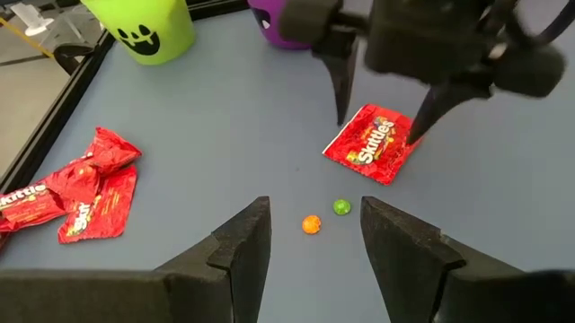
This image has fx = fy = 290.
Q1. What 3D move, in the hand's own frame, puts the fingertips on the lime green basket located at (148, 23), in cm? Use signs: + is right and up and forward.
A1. (-21.1, 10.4, 35.4)

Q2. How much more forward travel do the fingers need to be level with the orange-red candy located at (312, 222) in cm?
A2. 12.2

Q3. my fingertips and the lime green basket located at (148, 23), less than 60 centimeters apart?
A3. Yes.

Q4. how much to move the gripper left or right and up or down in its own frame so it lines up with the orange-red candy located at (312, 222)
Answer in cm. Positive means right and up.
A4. (0.9, -7.8)

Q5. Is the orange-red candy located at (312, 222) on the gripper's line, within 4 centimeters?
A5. No.

